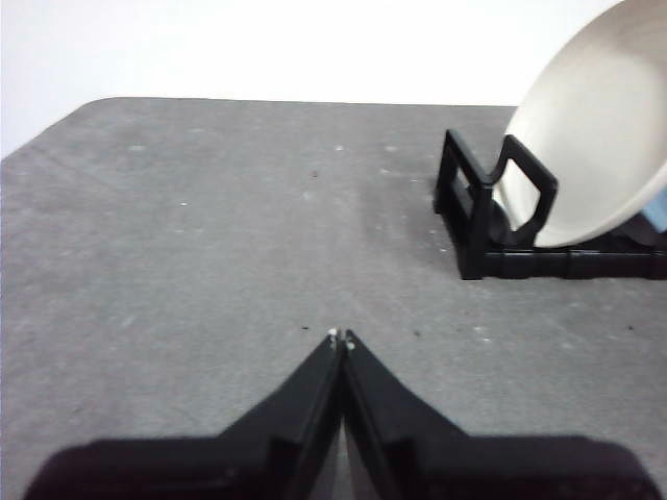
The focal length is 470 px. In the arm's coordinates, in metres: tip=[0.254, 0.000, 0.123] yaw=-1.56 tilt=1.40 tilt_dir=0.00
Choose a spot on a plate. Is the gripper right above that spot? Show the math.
Plate: pixel (591, 117)
Where the gripper would land: below the picture
Offset right in the picture ≈ 0.204 m
Offset up in the picture ≈ 0.288 m
Picture right, in the arm's axes = (cos(yaw), sin(yaw)) = (cos(-1.56), sin(-1.56)) = (0.011, -1.000)
Picture up, in the arm's axes = (-sin(yaw), cos(yaw)) = (1.000, 0.011)
Move = offset right · picture right + offset up · picture up = 0.204 · (0.011, -1.000) + 0.288 · (1.000, 0.011) = (0.290, -0.201) m
Goal = tip + move = (0.254, 0.000) + (0.290, -0.201) = (0.544, -0.201) m
Length of the move = √(0.290² + (-0.201)²) = 0.353 m
Lined up (within 0.02 m)? 0.353 ≥ 0.02, so no
